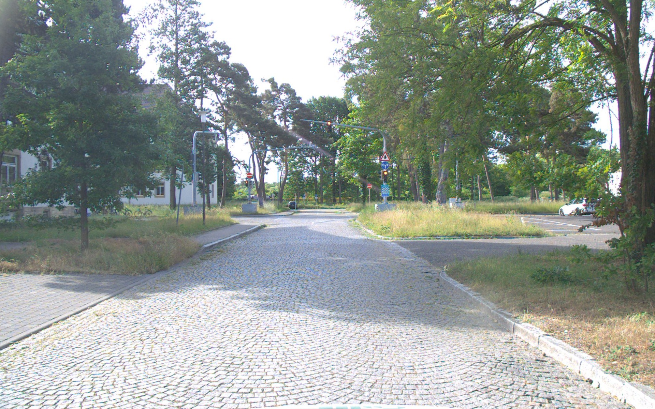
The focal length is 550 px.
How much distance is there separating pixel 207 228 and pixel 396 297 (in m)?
18.3

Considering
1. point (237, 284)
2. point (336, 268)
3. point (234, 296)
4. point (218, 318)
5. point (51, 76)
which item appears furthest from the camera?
point (51, 76)

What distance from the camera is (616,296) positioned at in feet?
24.5

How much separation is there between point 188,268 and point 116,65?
5.39 metres

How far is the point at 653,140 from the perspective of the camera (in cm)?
1029

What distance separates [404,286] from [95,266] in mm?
7388

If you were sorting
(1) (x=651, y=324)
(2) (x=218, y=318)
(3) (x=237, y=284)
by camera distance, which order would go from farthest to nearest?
(3) (x=237, y=284) → (2) (x=218, y=318) → (1) (x=651, y=324)

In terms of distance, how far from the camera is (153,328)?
6777mm

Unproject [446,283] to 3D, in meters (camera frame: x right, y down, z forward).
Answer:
(2.19, 1.51, 10.57)

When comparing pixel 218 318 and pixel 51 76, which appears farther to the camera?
pixel 51 76

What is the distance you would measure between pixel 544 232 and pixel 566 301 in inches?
666

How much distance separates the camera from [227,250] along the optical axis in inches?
700

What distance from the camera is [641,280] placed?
25.3ft

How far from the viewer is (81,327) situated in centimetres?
717

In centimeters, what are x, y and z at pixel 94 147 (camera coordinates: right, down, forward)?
(-606, -130, 1401)

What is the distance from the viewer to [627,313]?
6.22m

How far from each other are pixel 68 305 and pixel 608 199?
8148 mm

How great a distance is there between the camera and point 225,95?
58.4 m

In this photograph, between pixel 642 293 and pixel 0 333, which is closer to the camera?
pixel 0 333

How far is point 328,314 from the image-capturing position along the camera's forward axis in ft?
24.5

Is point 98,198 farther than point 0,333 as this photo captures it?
Yes

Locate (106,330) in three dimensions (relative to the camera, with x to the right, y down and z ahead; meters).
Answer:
(-2.83, 1.54, 6.88)

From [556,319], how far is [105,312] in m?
6.31
